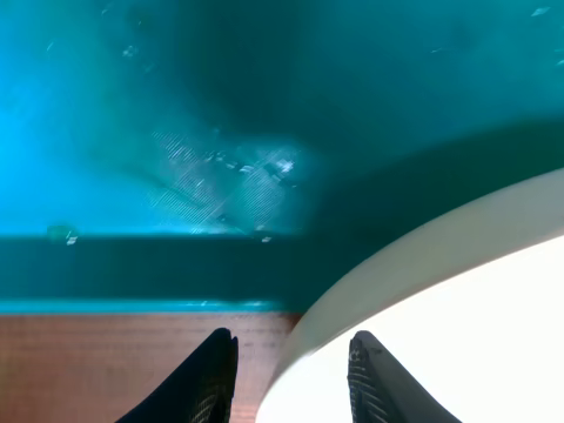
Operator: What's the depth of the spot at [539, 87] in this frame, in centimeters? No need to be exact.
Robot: 8cm
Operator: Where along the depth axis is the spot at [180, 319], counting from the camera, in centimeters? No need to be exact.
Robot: 13cm
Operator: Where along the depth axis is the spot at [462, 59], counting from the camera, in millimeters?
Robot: 81mm
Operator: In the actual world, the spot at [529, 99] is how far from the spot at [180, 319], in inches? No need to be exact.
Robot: 5in
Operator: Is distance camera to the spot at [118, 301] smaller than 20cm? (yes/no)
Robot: Yes
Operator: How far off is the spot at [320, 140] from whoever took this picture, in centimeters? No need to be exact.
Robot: 9cm
